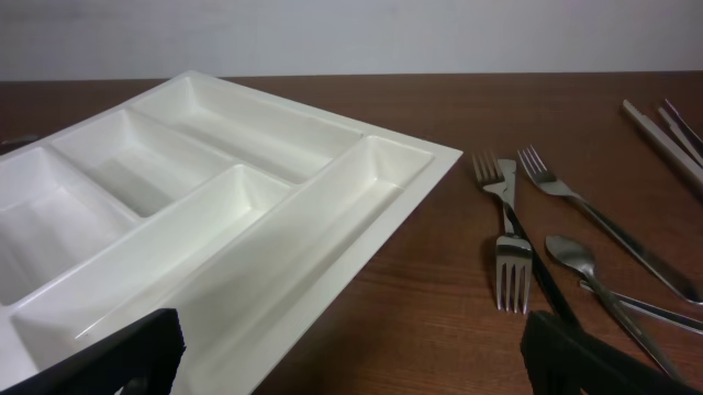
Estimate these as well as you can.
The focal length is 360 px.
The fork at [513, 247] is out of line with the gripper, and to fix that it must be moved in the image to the left.
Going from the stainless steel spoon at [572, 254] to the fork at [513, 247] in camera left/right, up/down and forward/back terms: 4.8 centimeters to the left, 0.6 centimeters up and 0.2 centimeters back.
